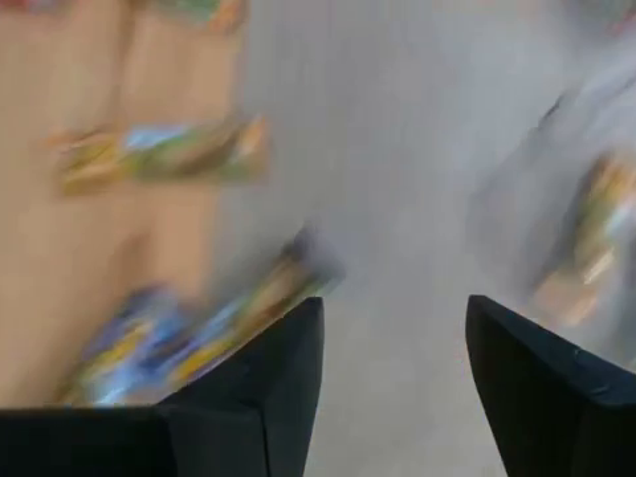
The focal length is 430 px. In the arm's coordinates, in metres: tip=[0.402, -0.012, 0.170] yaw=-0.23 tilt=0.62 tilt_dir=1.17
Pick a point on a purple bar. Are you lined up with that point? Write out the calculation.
Purple bar: pixel (210, 325)
Spot straight below the gripper: (339, 335)
Error right in the picture ≈ -0.079 m
Error up in the picture ≈ 0.005 m
Picture right, in the arm's axes = (cos(yaw), sin(yaw)) = (cos(-0.23), sin(-0.23)) = (0.974, -0.228)
Picture up, in the arm's axes = (-sin(yaw), cos(yaw)) = (0.228, 0.974)
Move = error right · picture right + error up · picture up = -0.079 · (0.974, -0.228) + 0.005 · (0.228, 0.974) = (-0.076, 0.023) m
Target = tip + move = (0.402, -0.012) + (-0.076, 0.023) = (0.326, 0.011) m
Distance to move = √((-0.076)² + 0.023²) = 0.079 m
Lined up (within 0.02 m)? 0.079 ≥ 0.02, so no
